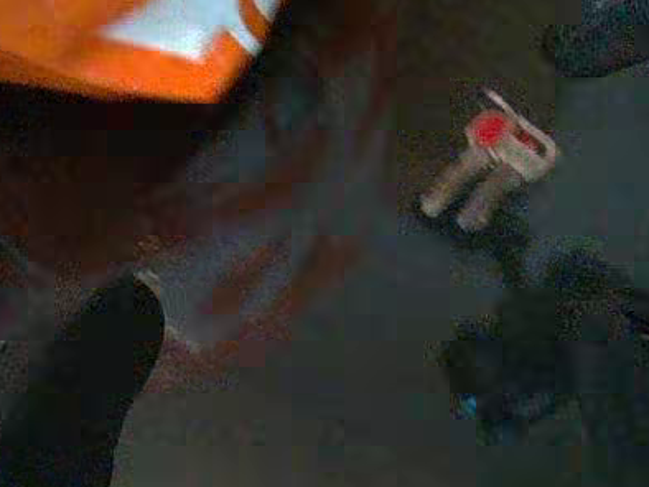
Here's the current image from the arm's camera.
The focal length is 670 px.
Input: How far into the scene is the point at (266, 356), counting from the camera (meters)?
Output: 0.208 m.
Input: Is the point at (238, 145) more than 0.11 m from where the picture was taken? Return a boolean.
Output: True
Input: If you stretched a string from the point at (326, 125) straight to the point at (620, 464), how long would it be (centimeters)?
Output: 18.4 cm.
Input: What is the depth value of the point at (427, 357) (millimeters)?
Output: 205 mm.
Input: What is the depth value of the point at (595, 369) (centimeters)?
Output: 9.1 cm.
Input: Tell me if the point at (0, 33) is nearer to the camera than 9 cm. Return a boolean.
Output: False
